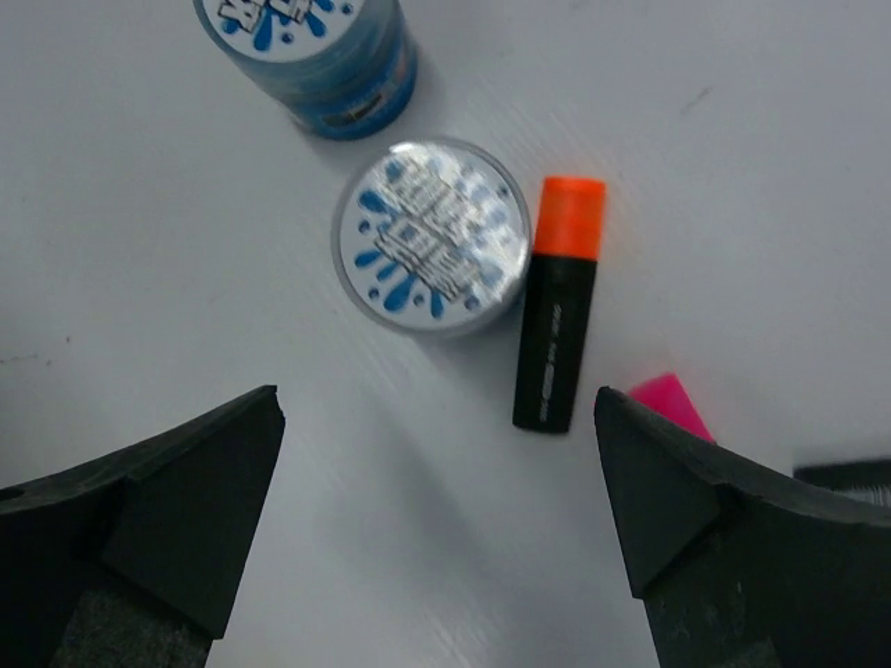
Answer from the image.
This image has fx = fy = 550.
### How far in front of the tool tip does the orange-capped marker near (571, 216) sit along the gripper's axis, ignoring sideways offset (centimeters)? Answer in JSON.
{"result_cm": 9.3}

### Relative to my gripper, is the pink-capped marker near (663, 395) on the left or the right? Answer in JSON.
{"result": "right"}

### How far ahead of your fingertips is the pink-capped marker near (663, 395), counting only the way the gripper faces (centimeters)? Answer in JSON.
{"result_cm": 3.8}

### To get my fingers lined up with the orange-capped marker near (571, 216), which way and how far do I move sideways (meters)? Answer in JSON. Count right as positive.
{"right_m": 0.050}

